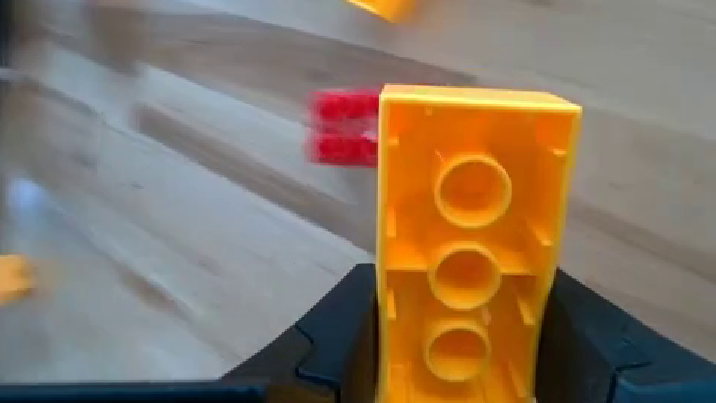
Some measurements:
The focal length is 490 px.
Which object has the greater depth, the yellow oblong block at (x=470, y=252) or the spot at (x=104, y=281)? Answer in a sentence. The spot at (x=104, y=281) lies farther out.
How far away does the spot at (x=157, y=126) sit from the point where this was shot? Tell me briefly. Maybe 32.0 centimetres.
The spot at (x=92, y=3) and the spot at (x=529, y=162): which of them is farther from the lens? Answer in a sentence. The spot at (x=92, y=3) is the more distant one.
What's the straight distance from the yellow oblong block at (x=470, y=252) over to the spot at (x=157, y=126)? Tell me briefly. Roughly 28.2 centimetres in a straight line.
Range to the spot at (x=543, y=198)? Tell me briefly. About 8.1 centimetres.
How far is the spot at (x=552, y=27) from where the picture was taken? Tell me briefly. About 17.6 centimetres.
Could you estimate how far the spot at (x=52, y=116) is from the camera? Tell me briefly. Maybe 40.2 centimetres.
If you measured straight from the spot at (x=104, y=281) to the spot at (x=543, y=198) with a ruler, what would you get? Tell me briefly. Roughly 35.5 centimetres in a straight line.
